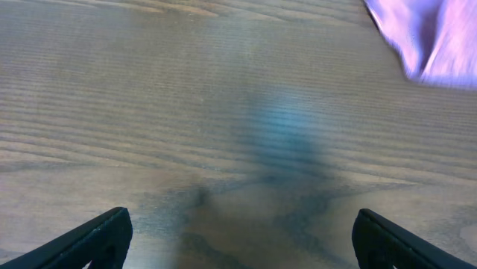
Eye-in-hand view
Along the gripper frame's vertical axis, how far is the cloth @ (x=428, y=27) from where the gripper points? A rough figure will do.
up by 6 cm

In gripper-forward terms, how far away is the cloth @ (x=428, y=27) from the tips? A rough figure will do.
22 cm

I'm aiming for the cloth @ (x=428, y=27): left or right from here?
right

